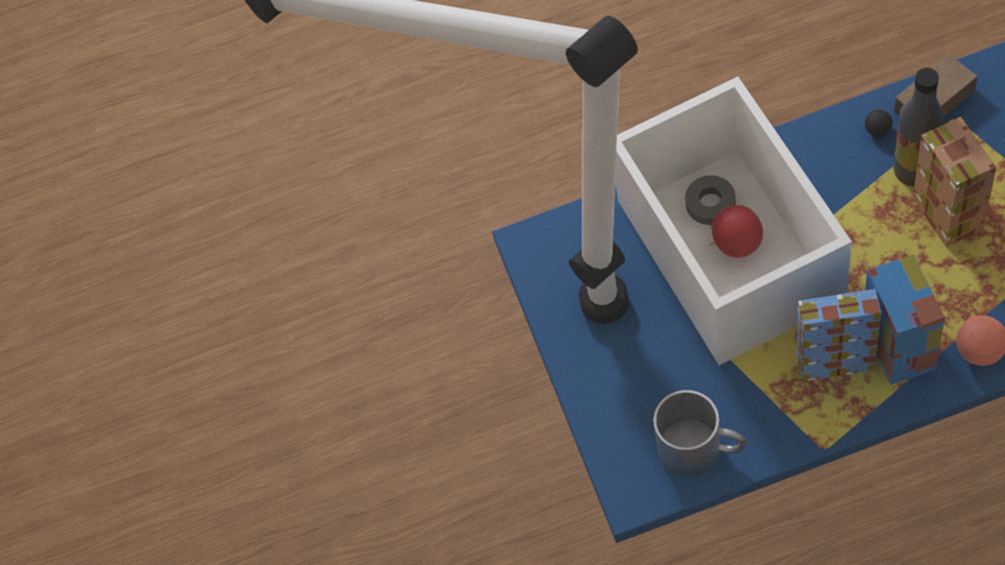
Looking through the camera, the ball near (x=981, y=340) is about 7.6 feet away.
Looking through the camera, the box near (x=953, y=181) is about 7.6 feet away.
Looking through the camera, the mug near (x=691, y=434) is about 7.8 feet away.
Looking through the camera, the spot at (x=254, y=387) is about 11.4 feet away.
